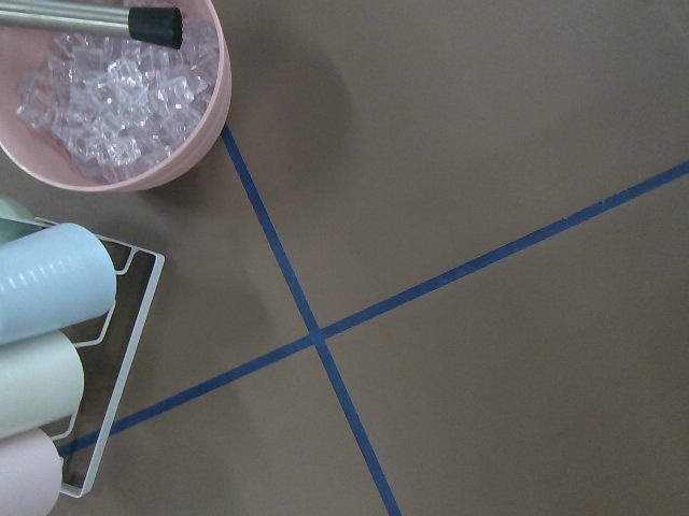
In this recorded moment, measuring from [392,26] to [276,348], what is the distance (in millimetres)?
309

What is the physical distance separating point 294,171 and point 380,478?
0.275 metres

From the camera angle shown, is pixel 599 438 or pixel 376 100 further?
pixel 376 100

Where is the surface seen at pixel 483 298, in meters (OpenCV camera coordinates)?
(0.117, 0.032, 0.421)

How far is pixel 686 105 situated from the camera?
16.49 inches

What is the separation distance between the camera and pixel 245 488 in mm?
429

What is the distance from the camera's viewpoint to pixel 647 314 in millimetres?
406

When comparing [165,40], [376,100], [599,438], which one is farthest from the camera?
[376,100]

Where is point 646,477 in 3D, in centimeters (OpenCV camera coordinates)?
(23.9, 17.2, 39.5)

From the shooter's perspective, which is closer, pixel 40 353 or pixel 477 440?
pixel 40 353

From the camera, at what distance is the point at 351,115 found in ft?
1.477

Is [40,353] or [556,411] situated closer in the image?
[40,353]

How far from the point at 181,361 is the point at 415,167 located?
269 mm

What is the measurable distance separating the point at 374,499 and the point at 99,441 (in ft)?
0.802

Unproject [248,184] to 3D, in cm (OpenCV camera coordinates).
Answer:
(-8.8, -6.9, 45.3)

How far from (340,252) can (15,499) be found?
292 mm

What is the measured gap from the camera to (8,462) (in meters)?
0.328

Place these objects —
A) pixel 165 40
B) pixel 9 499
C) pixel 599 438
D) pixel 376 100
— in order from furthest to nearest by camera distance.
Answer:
pixel 376 100 → pixel 599 438 → pixel 165 40 → pixel 9 499

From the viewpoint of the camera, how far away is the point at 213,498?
0.432 m

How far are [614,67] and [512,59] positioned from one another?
0.085m

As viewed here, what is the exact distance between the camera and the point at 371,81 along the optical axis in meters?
0.451

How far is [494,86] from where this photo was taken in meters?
0.438

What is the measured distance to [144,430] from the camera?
44.4 cm
